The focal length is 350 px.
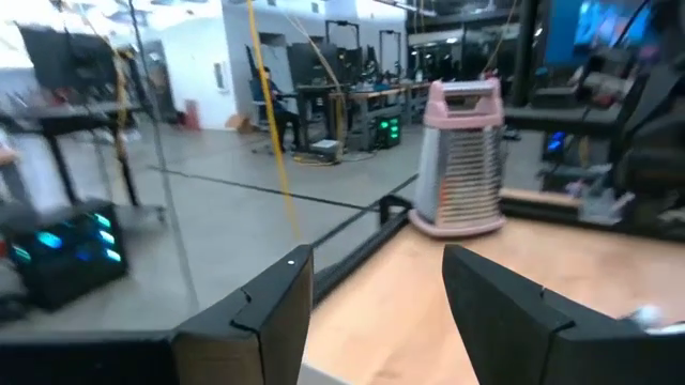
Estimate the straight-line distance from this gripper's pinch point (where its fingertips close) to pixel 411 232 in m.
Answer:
0.53

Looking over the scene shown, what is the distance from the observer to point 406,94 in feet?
18.13

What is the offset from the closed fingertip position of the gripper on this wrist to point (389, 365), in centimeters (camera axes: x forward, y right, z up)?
(23.8, 3.4, -15.1)

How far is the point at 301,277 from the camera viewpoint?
0.09 m

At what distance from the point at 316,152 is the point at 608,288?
425.0 cm

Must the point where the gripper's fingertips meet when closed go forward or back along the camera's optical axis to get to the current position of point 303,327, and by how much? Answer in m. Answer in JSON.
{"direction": "back", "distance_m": 0.019}

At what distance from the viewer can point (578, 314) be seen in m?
0.06

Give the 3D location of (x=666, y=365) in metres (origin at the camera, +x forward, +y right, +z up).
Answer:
(0.040, 0.037, -0.020)

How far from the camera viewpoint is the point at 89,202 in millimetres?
2009

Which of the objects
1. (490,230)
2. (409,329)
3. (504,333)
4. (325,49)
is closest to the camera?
(504,333)

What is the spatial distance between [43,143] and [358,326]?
8.755 feet

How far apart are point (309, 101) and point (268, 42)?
1.59m

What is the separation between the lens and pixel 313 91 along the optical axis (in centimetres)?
455.0

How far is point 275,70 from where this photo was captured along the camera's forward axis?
518.7 centimetres

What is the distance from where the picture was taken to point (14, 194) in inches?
77.67

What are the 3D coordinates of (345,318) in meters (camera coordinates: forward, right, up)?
(0.417, 0.000, -0.147)

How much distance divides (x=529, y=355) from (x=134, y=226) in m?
3.28

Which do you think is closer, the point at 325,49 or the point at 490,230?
the point at 490,230

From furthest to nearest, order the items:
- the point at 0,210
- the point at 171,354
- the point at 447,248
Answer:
the point at 0,210, the point at 447,248, the point at 171,354

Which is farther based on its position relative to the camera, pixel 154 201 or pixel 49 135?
pixel 154 201

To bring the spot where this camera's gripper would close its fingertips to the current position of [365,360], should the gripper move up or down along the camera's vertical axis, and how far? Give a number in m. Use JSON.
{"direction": "down", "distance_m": 0.150}

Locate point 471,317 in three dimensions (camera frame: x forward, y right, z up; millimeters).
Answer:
(87, 32, -31)

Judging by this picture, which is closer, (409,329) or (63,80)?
(409,329)

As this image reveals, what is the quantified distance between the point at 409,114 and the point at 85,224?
4.85 meters

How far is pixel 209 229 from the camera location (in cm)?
272.1

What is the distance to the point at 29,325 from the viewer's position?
1.70 m

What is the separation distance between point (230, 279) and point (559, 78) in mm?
1847
